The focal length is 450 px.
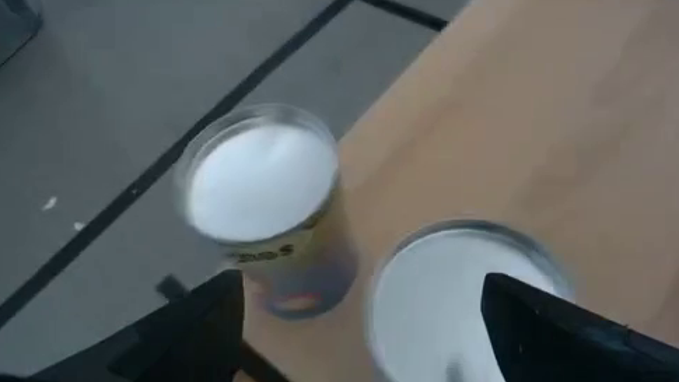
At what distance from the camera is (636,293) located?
23.3 cm

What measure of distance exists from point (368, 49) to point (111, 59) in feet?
3.72

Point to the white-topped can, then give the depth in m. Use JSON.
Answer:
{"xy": [262, 186], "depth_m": 0.180}

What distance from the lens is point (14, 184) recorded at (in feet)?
5.48

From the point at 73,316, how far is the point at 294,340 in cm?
139.0

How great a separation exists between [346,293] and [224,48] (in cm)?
189.8

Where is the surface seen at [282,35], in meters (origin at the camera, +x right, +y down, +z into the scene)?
(-0.244, -0.655, 1.956)

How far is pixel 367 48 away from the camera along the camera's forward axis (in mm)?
1851

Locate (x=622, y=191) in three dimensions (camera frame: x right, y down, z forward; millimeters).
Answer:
(164, 0, 264)

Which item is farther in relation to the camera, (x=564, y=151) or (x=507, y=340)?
(x=564, y=151)

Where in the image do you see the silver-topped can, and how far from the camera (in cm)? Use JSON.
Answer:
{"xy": [462, 319], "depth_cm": 14.1}

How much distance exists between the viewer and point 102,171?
1648 mm

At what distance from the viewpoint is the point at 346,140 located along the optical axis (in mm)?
308

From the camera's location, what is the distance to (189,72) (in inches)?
74.73

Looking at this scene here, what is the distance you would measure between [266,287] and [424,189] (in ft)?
0.41

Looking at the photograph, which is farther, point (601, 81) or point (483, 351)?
point (601, 81)

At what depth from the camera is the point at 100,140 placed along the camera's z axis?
173.7 cm

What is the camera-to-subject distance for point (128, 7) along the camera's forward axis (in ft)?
7.24

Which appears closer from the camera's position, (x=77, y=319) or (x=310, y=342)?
(x=310, y=342)
